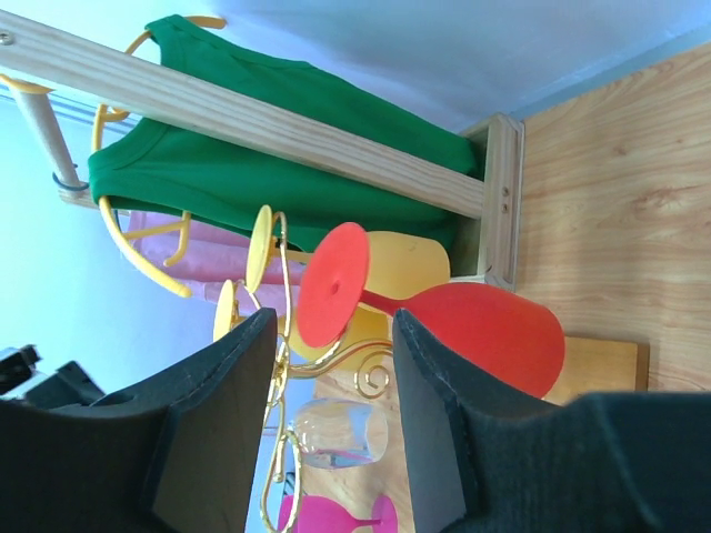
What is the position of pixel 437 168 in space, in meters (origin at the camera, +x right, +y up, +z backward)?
(0.104, 0.117, -0.531)

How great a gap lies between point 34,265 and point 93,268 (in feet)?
0.33

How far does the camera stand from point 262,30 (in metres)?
0.55

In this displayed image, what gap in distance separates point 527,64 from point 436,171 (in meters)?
0.18

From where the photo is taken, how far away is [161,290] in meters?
0.96

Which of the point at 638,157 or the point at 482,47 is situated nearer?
the point at 638,157

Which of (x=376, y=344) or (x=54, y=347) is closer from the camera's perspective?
(x=376, y=344)

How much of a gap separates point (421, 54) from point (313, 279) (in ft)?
1.33

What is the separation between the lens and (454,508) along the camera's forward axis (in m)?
0.07

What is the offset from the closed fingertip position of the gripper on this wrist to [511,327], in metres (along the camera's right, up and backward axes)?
(0.109, -0.021, -0.128)

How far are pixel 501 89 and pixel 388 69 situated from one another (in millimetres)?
159

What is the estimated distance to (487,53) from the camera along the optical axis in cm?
52.8

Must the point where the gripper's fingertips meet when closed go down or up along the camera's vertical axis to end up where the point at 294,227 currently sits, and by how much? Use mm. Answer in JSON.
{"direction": "up", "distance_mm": 57}

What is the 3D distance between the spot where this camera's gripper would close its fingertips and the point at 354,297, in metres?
0.08

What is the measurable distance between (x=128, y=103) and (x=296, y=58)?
28.9 centimetres

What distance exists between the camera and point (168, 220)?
0.73m

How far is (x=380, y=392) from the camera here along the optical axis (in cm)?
38.3

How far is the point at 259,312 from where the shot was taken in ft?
0.46

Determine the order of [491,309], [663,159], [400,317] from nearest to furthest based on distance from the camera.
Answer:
[400,317] < [491,309] < [663,159]

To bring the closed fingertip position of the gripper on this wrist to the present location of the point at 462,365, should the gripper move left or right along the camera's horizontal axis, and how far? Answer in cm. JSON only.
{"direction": "right", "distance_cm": 3.1}

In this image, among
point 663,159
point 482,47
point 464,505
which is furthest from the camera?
point 482,47

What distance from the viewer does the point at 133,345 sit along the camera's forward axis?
36.52 inches

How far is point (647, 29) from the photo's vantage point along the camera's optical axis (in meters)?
0.44

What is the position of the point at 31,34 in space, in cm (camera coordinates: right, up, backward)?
(-26.0, 18.5, -34.7)

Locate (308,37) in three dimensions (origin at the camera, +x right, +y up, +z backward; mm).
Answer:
(-56, 291, -551)

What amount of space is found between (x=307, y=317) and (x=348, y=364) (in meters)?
0.12

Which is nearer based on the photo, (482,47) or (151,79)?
(151,79)
